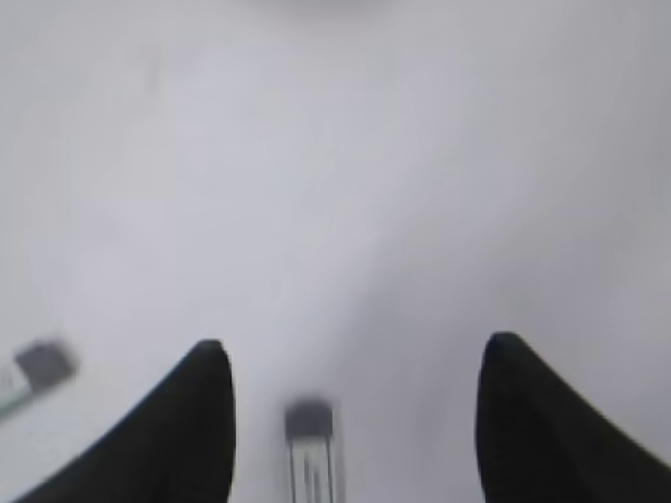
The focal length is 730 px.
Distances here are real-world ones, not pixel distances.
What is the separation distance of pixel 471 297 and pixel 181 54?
0.12 meters

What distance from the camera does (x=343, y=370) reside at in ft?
0.78

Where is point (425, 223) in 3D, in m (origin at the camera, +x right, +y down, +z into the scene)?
(0.029, -0.009, 0.236)

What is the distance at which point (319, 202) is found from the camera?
235mm

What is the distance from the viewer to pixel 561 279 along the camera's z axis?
0.778 feet

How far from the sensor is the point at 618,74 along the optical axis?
0.23 m

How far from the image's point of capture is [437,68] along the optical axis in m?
0.23

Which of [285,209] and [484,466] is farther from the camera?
[285,209]

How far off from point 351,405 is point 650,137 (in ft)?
0.43

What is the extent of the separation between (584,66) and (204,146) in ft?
0.41

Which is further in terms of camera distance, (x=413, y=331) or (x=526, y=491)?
(x=413, y=331)

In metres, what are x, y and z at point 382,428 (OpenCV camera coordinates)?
(0.015, 0.058, 0.239)

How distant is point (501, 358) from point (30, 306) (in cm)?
17.5

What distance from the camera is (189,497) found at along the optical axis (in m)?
0.09

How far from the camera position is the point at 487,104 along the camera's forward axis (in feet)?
0.77

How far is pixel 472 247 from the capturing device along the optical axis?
0.24 m

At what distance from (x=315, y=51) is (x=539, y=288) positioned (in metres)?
0.11

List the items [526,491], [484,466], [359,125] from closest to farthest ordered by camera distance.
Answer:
[526,491] → [484,466] → [359,125]

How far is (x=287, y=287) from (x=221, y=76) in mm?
70

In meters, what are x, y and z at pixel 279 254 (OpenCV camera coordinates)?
(-0.018, 0.001, 0.235)

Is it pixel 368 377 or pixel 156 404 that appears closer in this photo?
pixel 156 404

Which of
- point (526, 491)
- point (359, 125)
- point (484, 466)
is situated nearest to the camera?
point (526, 491)

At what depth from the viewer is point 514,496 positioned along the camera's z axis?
0.331 feet
